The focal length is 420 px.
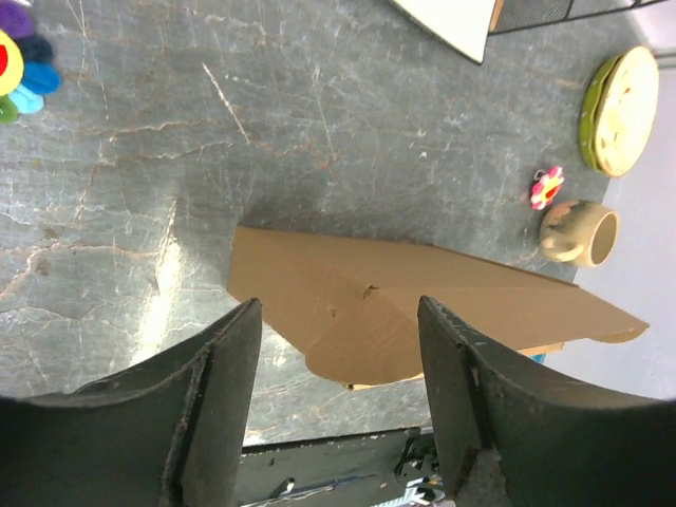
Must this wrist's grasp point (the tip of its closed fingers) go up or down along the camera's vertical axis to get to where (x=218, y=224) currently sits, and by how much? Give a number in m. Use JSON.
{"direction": "up", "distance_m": 0.044}

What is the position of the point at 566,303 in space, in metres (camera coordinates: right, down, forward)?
(0.173, 0.038, 0.320)

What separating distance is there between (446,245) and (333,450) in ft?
0.958

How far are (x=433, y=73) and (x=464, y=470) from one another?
17.17 inches

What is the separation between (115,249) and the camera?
0.306 meters

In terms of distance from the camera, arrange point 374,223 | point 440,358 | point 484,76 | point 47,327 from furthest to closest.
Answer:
point 484,76
point 374,223
point 47,327
point 440,358

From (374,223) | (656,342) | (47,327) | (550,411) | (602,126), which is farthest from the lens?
(656,342)

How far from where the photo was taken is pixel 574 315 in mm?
297

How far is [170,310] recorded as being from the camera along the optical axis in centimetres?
34.2

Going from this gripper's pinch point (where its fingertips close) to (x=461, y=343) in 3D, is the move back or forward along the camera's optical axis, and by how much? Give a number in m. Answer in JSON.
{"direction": "back", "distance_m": 0.051}

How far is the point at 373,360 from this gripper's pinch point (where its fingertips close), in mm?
56

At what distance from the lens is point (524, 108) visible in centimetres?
55.8

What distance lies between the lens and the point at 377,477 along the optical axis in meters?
0.571

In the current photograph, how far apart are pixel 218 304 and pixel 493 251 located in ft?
1.343

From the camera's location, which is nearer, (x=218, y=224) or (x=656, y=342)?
(x=218, y=224)

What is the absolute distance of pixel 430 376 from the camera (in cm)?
12.6

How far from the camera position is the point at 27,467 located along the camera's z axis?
0.044m

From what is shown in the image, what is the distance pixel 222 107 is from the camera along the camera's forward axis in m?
0.325

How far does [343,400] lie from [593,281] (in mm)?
582

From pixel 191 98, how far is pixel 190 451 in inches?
11.48

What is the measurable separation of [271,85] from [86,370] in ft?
0.886

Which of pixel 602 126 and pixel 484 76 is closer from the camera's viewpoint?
pixel 484 76

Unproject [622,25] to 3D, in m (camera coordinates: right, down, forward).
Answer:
(0.448, -0.369, 0.658)

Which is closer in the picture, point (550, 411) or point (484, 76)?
point (550, 411)

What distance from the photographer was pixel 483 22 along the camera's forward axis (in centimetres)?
42.1

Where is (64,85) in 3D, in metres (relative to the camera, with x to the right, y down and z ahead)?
(-0.180, -0.110, 0.263)

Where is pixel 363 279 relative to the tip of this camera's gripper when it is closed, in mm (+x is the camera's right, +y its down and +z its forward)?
(13, -5, 82)
